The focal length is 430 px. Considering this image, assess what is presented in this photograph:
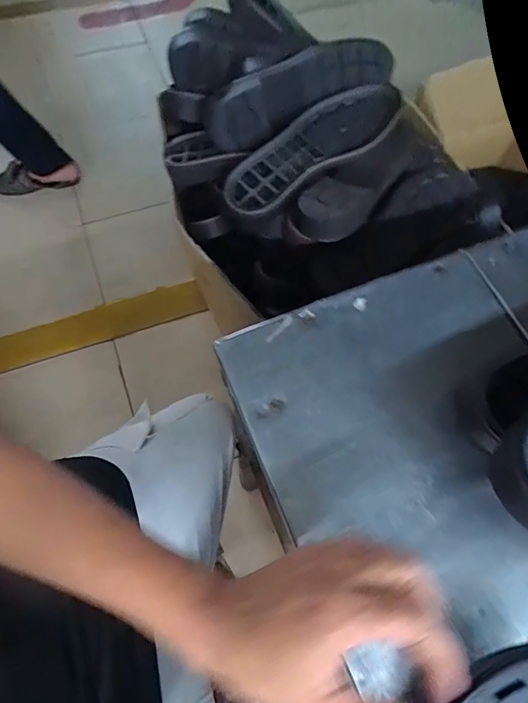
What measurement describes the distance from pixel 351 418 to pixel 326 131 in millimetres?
439

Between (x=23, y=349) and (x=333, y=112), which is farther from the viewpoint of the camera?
(x=23, y=349)

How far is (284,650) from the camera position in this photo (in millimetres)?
204

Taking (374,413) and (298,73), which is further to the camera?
(298,73)

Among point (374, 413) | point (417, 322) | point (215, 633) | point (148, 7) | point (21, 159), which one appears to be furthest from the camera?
point (148, 7)

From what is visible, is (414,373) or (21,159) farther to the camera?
(21,159)

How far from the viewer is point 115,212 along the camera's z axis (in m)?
1.251

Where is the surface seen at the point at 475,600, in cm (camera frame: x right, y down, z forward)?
(13.6, 16.0, 27.4)

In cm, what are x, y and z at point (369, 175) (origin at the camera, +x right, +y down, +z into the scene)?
(14.1, -23.6, 56.9)

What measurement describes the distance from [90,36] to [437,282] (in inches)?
62.88

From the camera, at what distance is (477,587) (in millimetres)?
278

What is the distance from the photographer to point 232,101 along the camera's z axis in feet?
1.798

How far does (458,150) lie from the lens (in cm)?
89.5

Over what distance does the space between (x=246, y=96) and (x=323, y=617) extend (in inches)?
22.72

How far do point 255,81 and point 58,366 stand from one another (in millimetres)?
825

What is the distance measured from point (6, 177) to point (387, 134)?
121.2cm

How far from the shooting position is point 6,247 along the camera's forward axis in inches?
54.16

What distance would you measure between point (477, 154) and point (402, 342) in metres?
0.787

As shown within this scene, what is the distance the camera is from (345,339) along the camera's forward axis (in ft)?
1.152

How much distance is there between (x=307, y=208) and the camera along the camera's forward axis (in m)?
0.517

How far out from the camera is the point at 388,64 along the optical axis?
23.39 inches

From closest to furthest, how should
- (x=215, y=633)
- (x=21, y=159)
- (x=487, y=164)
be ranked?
(x=215, y=633) < (x=487, y=164) < (x=21, y=159)

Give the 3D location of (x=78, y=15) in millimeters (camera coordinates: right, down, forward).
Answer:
(-641, -1160, 1468)
